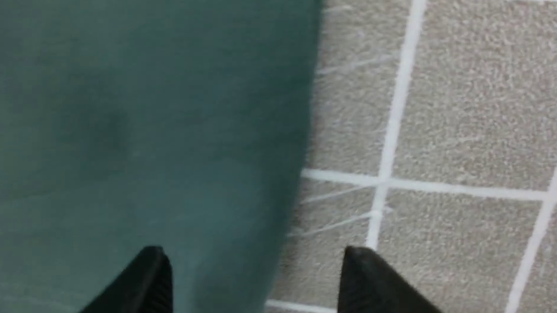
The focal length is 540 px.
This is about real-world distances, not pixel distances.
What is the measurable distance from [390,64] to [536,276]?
0.072 meters

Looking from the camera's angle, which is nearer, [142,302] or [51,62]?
[142,302]

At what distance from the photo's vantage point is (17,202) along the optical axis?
0.153 meters

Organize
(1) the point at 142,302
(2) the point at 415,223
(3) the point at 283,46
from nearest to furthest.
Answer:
(1) the point at 142,302, (3) the point at 283,46, (2) the point at 415,223

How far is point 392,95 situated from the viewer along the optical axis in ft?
0.416

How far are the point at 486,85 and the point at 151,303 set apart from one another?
0.282 ft

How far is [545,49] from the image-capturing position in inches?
4.68

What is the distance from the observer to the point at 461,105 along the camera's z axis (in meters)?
0.127

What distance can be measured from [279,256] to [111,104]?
0.206 ft

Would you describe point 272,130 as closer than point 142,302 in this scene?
No

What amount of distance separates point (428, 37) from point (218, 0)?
0.154ft

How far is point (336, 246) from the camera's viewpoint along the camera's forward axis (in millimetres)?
150

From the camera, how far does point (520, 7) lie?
0.115 m

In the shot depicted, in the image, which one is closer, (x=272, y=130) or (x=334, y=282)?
(x=272, y=130)

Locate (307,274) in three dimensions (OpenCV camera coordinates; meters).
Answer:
(0.008, 0.034, 0.155)

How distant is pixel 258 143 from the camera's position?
13.6 centimetres

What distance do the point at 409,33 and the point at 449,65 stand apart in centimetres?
1.2

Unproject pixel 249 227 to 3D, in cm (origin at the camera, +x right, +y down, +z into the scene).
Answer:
(-0.8, 2.0, 14.8)

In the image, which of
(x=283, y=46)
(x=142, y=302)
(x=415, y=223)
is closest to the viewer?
(x=142, y=302)

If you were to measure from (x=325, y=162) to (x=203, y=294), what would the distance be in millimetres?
58

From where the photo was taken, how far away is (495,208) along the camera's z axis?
139 mm

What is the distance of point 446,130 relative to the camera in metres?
0.130

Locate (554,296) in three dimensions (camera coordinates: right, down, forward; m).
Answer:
(0.074, 0.037, 0.150)
